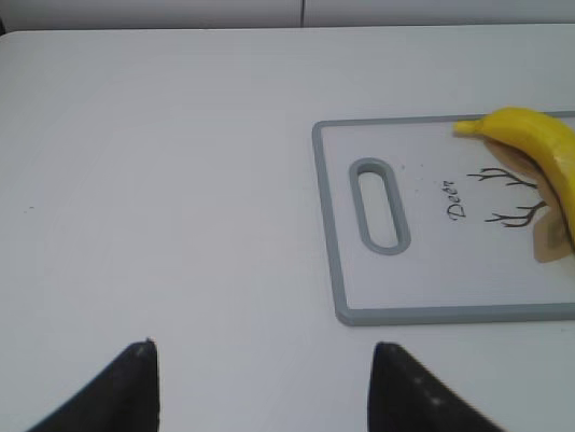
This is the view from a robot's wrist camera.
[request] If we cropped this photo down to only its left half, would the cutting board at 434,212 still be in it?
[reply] no
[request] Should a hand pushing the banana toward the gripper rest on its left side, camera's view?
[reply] no
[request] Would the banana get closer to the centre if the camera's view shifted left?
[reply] no
